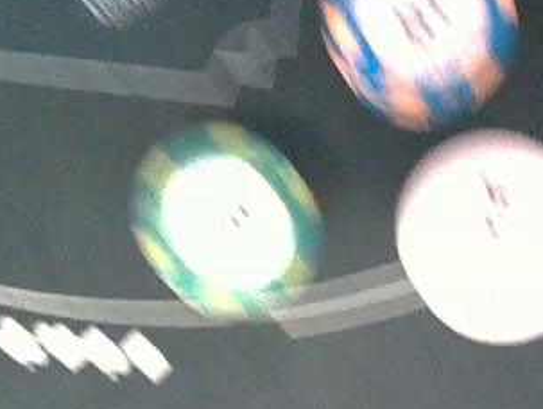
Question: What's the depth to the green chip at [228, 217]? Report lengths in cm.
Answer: Roughly 16.4 cm from the viewpoint.

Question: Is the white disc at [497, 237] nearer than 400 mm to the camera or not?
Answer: Yes.

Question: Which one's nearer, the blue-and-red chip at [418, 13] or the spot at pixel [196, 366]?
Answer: Going with the blue-and-red chip at [418, 13].

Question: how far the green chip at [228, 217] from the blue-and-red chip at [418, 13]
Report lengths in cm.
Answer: I get 6.3 cm.

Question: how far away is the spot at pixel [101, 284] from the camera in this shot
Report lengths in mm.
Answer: About 183 mm.

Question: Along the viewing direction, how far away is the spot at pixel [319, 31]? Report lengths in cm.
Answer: Approximately 17.4 cm.

